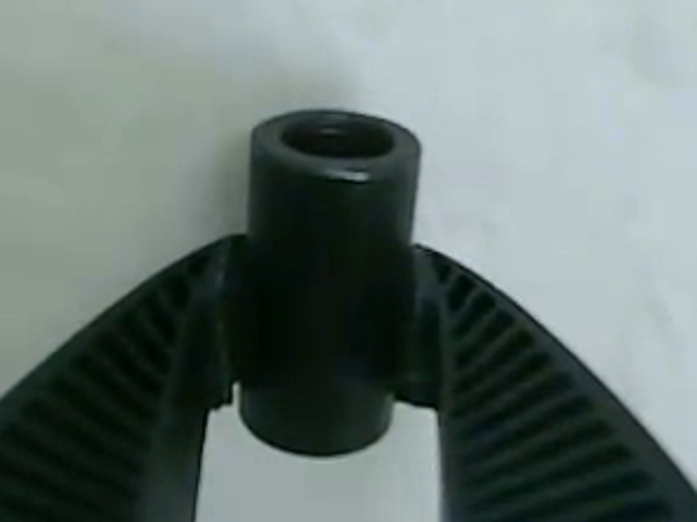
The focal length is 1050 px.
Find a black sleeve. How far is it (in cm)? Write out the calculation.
Position in the image: (327, 245)
Opposite edges: (322, 110), (328, 455)
Apparent span = √((328 − 322)² + (455 − 110)²) = 345 px
Physical span ≈ 4.0 cm
Depth = focal length × physical span ÷ apparent span = 1050 × 4.0 ÷ 345 = 12.2 cm
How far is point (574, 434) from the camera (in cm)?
9.3
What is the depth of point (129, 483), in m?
0.09
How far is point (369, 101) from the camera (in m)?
0.12
